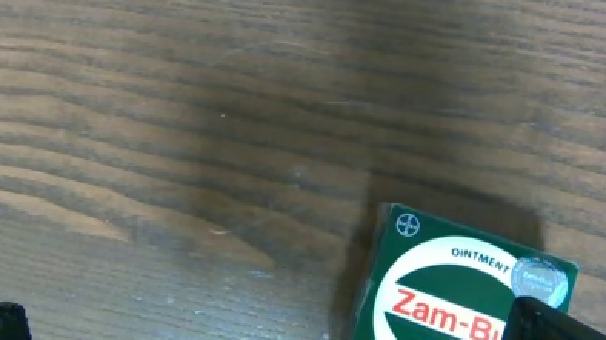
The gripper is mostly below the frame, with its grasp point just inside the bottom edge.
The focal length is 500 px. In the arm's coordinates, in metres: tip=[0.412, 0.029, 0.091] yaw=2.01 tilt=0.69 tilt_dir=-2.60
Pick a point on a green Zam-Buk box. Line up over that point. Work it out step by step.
Green Zam-Buk box: pixel (451, 273)
Where the gripper would land: (273, 298)
Gap right in the picture: about 0.059 m
Gap up in the picture: about 0.010 m
Picture right, in the arm's axes = (cos(yaw), sin(yaw)) = (cos(2.01), sin(2.01)) = (-0.425, 0.905)
Picture up, in the arm's axes = (-sin(yaw), cos(yaw)) = (-0.905, -0.425)
Move = gap right * picture right + gap up * picture up = 0.059 * (-0.425, 0.905) + 0.010 * (-0.905, -0.425) = (-0.034, 0.049) m
Goal = tip + move = (0.412, 0.029) + (-0.034, 0.049) = (0.378, 0.078) m
Distance to move = sqrt((-0.034)^2 + 0.049^2) = 0.060 m
Lined up before moving (within 0.02 m)? 0.060 >= 0.02, so no
